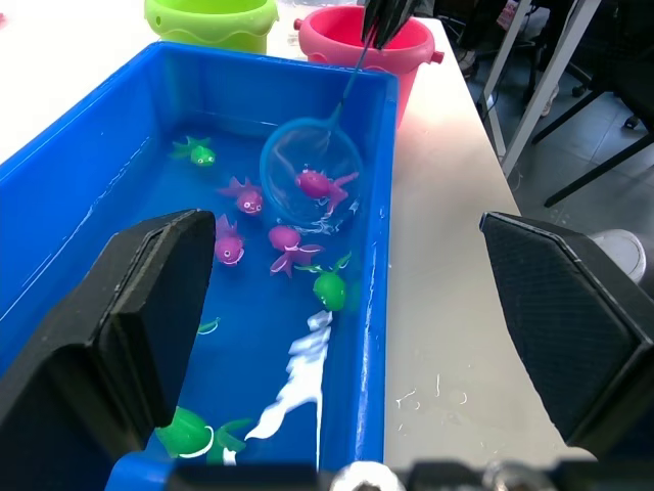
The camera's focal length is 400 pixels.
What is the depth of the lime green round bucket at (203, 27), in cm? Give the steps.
Actual size ≈ 9.7 cm
Edge pixels: (151, 27), (271, 27)
Size in the image = 271 - 151 = 120 px
Depth = focal length · actual size / size in the image = 400 · 9.7 / 120 = 32.3 cm
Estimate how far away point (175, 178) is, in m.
0.300
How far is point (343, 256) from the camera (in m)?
0.247
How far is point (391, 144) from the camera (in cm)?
23.0
